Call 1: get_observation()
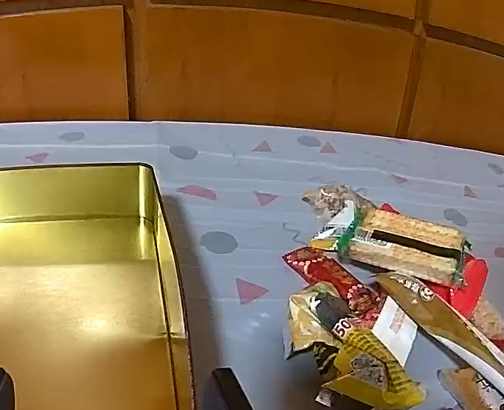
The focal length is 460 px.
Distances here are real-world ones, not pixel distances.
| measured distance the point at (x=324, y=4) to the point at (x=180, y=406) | 51.2cm. |
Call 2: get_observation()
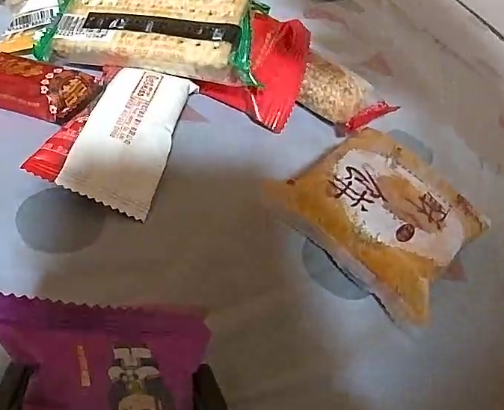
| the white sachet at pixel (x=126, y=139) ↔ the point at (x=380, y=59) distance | 21.7cm. |
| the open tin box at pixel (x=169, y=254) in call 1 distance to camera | 27.2cm. |
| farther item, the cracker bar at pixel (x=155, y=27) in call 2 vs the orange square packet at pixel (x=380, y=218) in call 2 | The cracker bar. |
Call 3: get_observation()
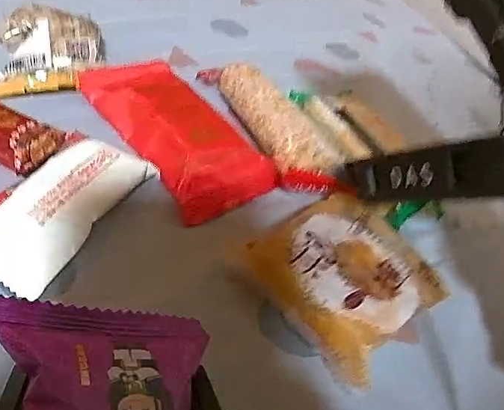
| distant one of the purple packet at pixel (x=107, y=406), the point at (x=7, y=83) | The point at (x=7, y=83). |
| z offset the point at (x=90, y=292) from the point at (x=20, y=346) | 6.6cm. |
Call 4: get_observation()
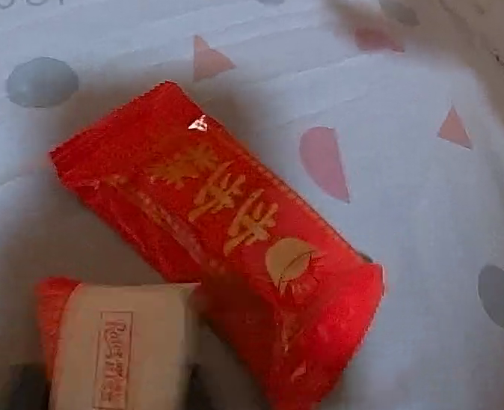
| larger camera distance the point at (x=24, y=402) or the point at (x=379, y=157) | The point at (x=379, y=157). |
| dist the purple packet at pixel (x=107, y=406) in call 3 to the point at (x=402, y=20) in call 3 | 58.1cm. |
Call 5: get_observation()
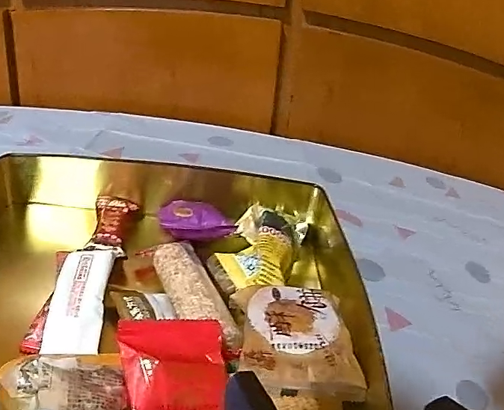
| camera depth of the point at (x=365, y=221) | 46.1cm. |
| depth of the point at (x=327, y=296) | 29.2cm. |
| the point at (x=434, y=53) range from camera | 56.6cm. |
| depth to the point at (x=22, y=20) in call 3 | 24.3cm. |
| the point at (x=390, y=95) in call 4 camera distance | 22.6cm. |
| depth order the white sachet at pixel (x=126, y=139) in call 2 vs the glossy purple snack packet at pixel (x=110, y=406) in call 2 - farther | The white sachet. |
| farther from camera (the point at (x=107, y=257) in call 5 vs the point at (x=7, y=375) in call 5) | The point at (x=107, y=257) in call 5. |
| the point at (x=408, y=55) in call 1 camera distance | 60.8cm. |
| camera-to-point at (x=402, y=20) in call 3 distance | 54.1cm. |
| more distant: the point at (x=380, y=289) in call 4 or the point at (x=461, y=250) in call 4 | The point at (x=461, y=250) in call 4. |
